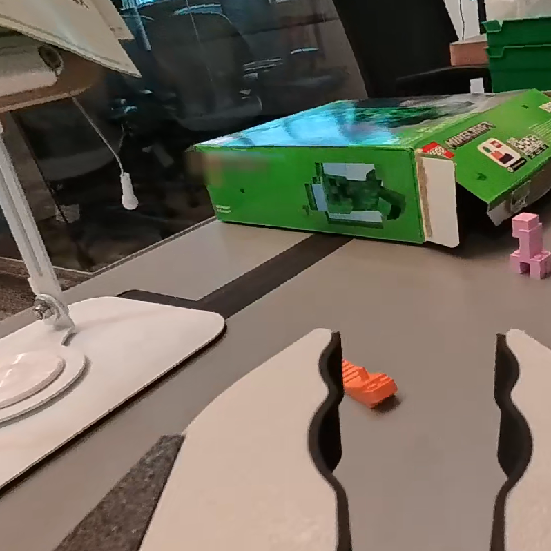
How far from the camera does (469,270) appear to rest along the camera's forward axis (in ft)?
1.27

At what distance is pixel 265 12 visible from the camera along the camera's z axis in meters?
4.12

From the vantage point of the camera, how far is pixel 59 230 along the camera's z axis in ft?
11.26

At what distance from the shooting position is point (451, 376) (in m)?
0.28

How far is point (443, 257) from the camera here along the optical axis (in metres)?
0.42

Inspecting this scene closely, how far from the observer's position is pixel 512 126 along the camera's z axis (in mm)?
468

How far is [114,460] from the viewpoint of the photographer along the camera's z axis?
0.957 ft

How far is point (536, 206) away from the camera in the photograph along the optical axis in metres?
0.47

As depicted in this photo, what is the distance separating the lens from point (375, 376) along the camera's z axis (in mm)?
274
